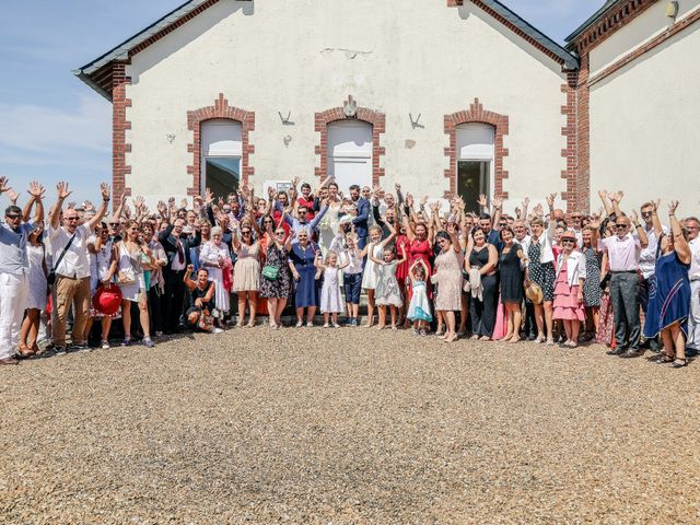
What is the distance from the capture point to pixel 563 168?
1512 cm

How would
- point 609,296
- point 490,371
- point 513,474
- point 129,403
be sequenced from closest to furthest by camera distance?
point 513,474 → point 129,403 → point 490,371 → point 609,296

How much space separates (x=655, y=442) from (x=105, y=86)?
562 inches

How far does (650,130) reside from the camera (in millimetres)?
12281

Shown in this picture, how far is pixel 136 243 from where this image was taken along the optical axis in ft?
30.3

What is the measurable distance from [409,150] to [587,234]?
640 cm

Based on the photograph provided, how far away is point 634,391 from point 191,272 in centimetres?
652

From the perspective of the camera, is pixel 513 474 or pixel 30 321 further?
pixel 30 321

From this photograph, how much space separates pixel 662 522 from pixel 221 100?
510 inches

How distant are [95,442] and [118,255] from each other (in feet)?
14.3

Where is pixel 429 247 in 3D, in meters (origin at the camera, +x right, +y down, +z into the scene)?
(1.26, -0.23, 10.33)

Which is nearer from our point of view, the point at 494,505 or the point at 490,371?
the point at 494,505

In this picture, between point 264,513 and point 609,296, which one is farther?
point 609,296

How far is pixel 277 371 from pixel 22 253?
3.57 m

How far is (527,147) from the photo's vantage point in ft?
49.7

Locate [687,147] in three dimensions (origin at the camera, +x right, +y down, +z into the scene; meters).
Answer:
(5.77, -1.97, 11.15)

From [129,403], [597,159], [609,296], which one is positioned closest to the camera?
[129,403]

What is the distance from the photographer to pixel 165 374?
742 centimetres

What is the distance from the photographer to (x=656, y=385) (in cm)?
701

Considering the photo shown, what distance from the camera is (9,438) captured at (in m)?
5.26

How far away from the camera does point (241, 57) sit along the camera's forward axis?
14711 mm

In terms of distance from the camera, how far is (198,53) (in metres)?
14.7

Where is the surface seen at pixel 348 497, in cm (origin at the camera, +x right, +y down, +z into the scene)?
(-1, 150, 417)
